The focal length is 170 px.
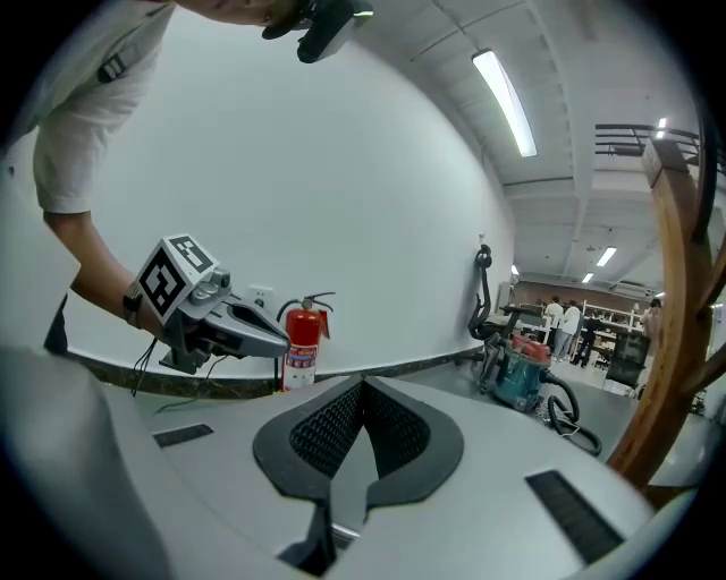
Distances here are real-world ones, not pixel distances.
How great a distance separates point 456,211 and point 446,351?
122.0cm

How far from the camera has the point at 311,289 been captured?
0.677m

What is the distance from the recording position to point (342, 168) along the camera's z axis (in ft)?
2.165

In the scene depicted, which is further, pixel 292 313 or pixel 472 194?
pixel 472 194

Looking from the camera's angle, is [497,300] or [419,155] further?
[497,300]

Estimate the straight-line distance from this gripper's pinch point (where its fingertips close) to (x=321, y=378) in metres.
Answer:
0.757

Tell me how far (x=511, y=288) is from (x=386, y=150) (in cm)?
253.3

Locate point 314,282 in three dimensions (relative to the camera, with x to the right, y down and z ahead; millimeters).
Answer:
(-200, -39, 681)

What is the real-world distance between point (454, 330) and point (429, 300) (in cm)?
56.4

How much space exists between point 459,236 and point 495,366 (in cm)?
105.0

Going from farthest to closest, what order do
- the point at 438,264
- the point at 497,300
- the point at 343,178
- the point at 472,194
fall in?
the point at 497,300
the point at 472,194
the point at 438,264
the point at 343,178

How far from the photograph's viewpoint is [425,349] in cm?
121.9

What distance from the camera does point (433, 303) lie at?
117.9 cm

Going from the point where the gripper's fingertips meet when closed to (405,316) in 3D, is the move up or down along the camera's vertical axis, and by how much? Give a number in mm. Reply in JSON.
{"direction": "down", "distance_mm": 96}

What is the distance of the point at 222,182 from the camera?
0.428 metres

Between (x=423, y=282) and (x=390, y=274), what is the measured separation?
0.991ft

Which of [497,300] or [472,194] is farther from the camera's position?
[497,300]

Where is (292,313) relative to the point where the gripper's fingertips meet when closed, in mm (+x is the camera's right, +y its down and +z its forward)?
(-237, 19, 448)

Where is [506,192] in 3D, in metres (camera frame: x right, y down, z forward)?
(2.270, -1.602, 2.037)

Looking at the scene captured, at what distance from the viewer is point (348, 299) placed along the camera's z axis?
30.79 inches

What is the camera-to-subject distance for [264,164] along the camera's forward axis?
49.2cm

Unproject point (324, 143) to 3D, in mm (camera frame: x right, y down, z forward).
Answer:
(-169, -644, 594)

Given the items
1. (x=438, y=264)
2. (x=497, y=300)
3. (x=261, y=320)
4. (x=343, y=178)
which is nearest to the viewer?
(x=261, y=320)

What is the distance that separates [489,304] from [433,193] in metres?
0.985

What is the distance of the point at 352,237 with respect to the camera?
745mm

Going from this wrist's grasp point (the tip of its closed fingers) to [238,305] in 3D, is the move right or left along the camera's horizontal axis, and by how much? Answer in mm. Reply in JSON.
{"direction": "left", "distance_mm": 169}

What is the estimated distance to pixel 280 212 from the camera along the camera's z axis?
1.846 feet
